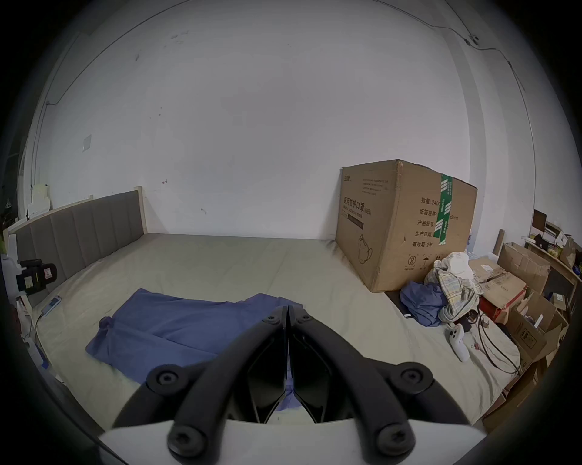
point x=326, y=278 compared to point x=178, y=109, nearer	Point x=326, y=278
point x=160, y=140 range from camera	36.2 inches
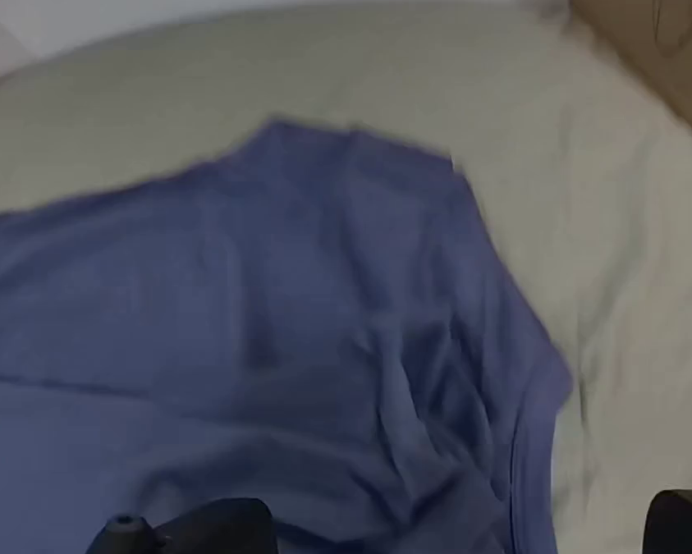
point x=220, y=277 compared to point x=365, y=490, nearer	Point x=365, y=490
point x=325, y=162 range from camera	13.0 inches
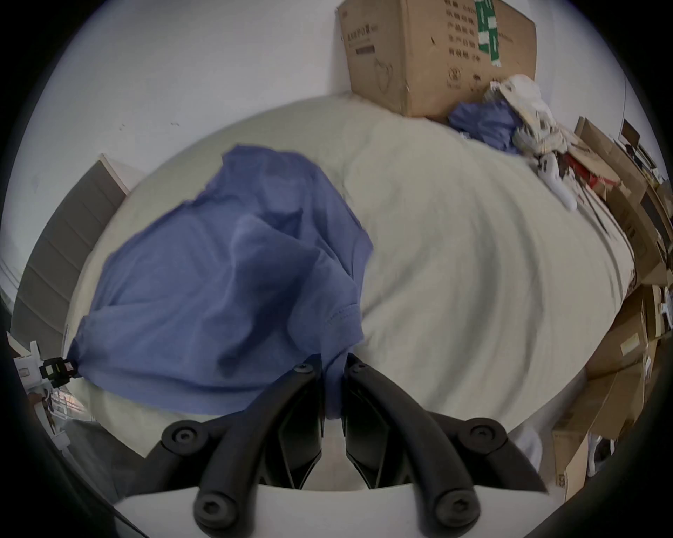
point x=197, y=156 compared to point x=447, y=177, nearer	Point x=447, y=177
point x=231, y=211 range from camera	9.7 inches
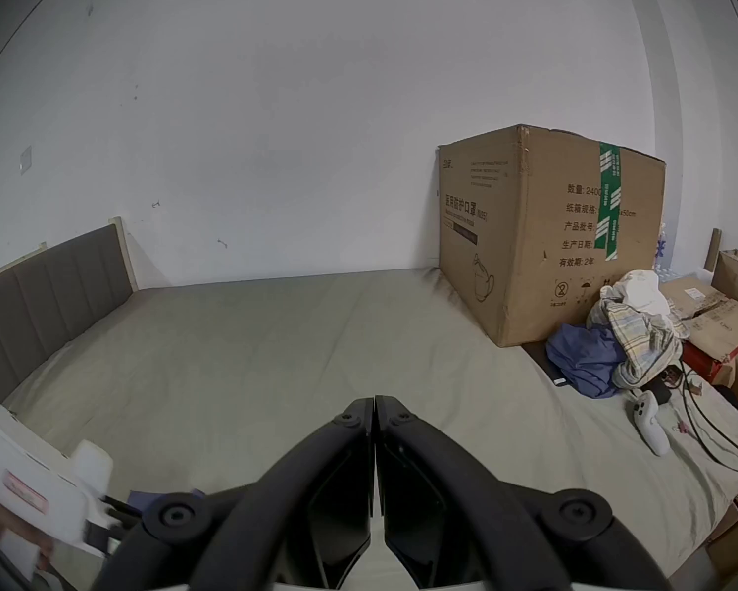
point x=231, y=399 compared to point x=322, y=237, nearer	Point x=231, y=399
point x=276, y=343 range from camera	27.2 inches
